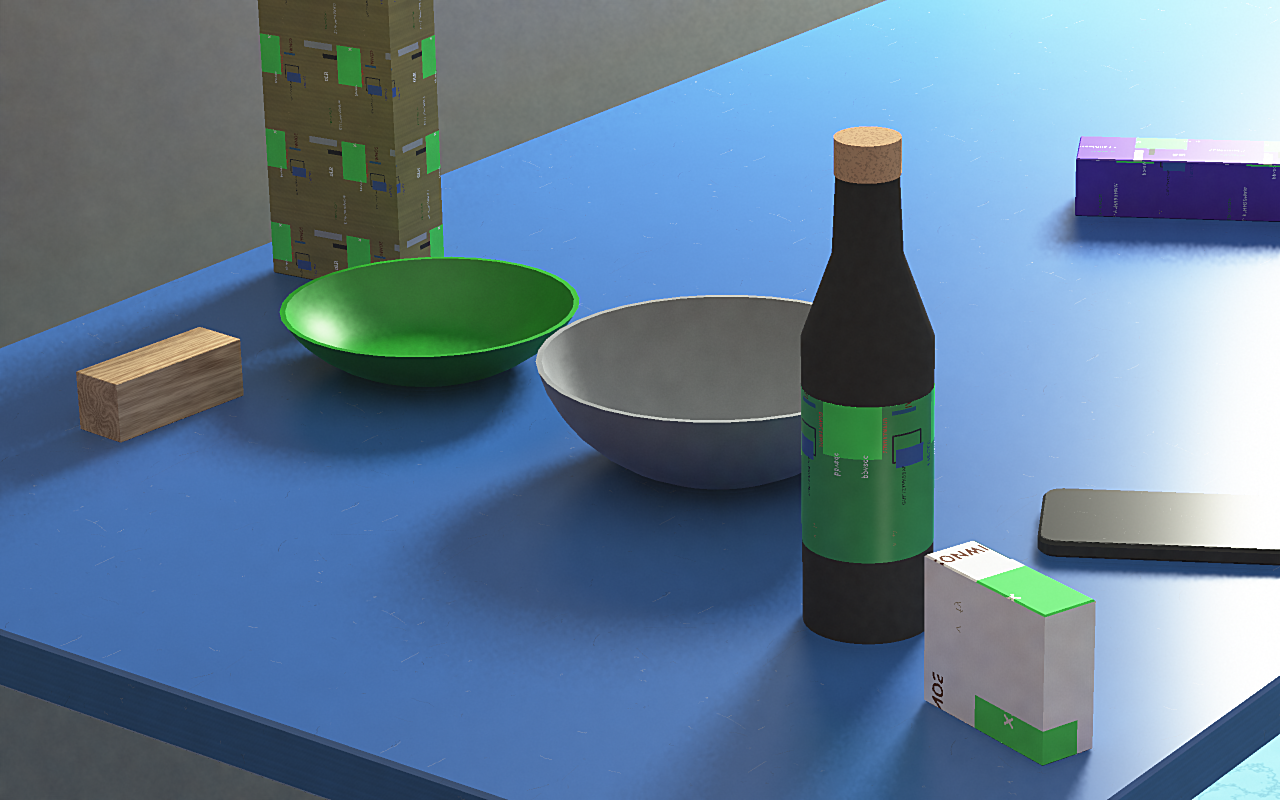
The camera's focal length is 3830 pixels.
camera depth of the bottle seen at x=867, y=412 = 1.69 meters
further back: the bowl seen at x=429, y=318 or the box seen at x=1009, y=652 = the bowl
distance camera to pixel x=782, y=360 = 2.00 meters
measured depth of pixel x=946, y=690 = 1.66 meters
distance camera to pixel x=451, y=281 = 2.15 meters
